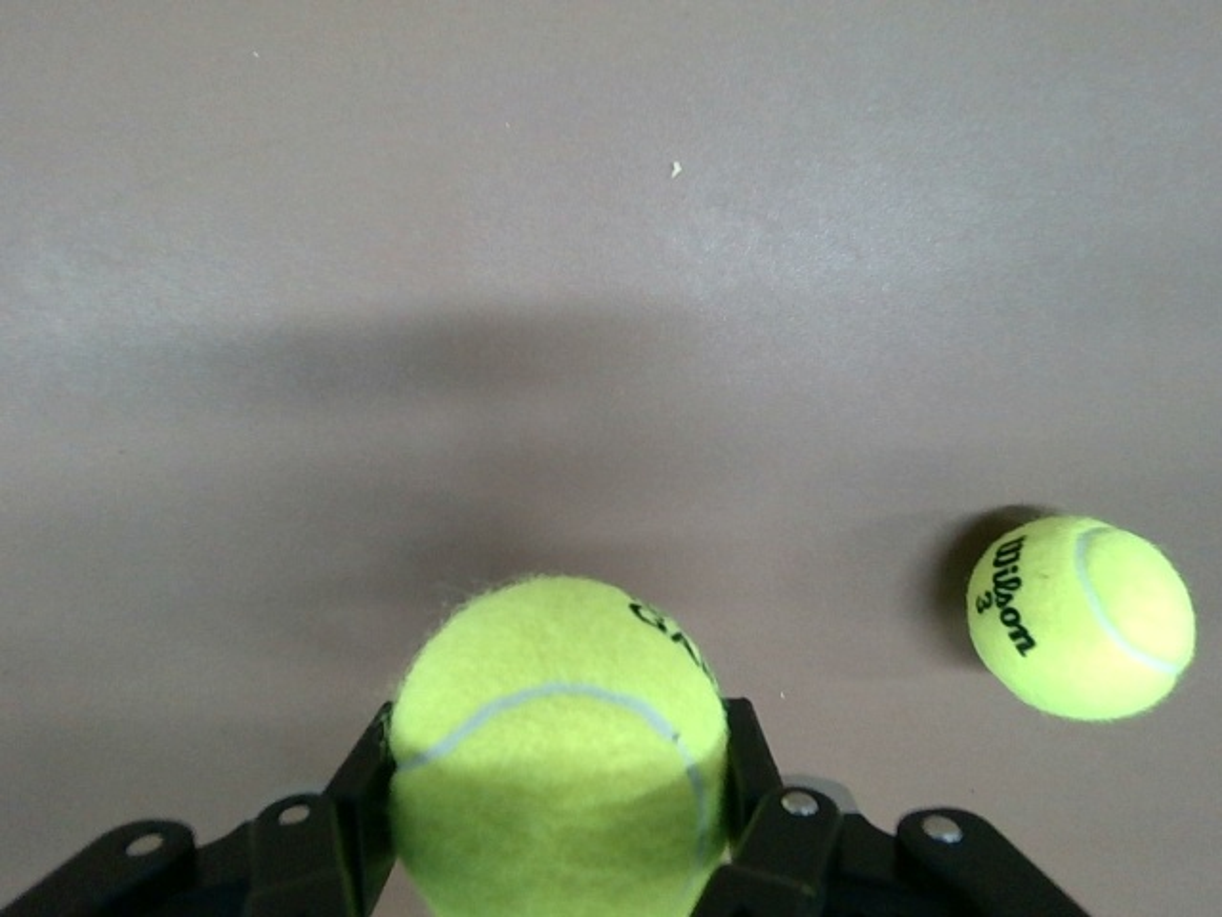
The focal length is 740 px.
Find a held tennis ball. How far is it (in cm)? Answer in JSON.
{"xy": [558, 747], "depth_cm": 11.3}
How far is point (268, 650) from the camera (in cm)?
30.2
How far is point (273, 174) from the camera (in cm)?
26.1
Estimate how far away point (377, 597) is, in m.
0.295
